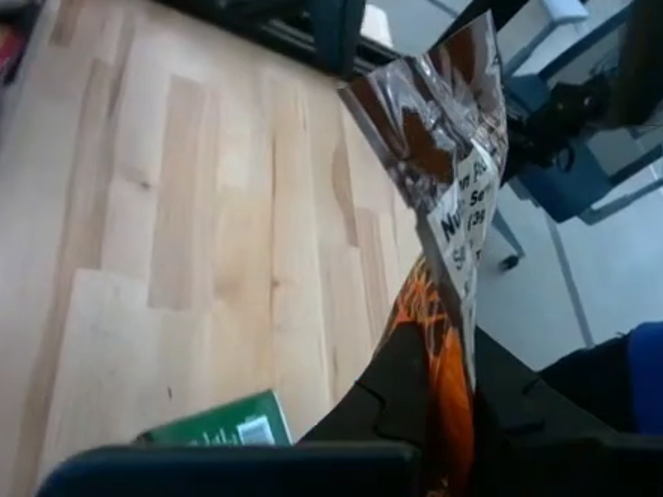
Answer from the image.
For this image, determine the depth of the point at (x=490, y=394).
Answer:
Depth: 6.9 centimeters.
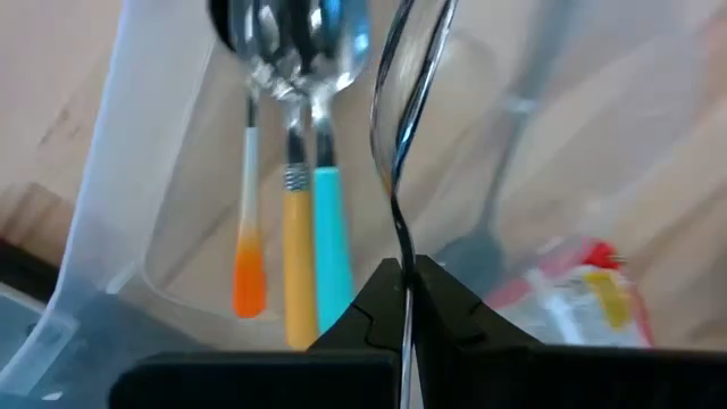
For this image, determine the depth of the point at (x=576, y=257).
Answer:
Depth: 20.0 centimeters.
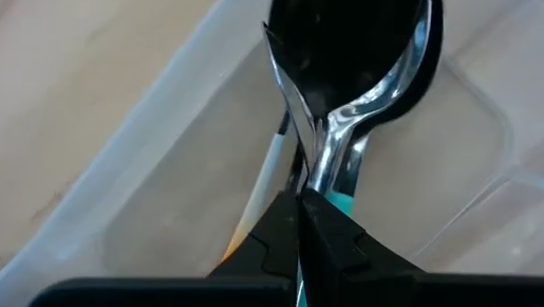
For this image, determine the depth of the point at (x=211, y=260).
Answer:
Depth: 15.8 centimeters.
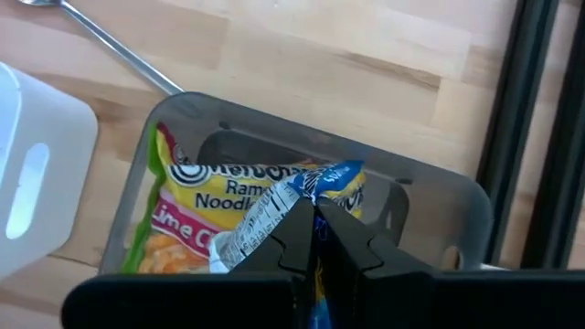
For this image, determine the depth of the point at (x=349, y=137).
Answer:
Depth: 24.5 centimeters.
